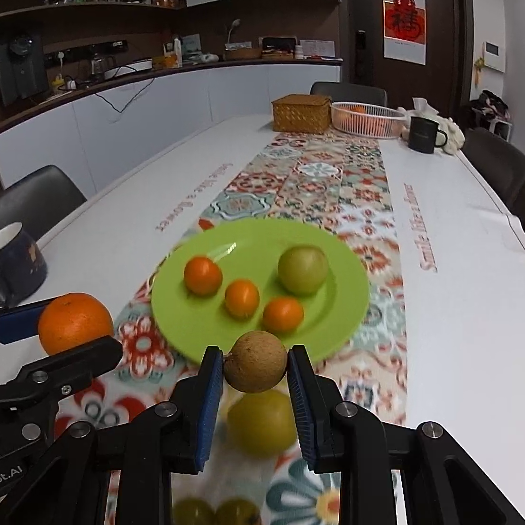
<question>To bring the camera into contact with one of the small brown round fruit at <256, 361> or the yellow-green fruit at <261, 421>, which needs more travel?</question>
<answer>the yellow-green fruit</answer>
<question>In 'the yellow-green fruit at <261, 421> is ___ the camera than the small brown round fruit at <256, 361>', which phrase, closer to or farther from, would make the sentence wrong?</question>
<answer>closer to</answer>
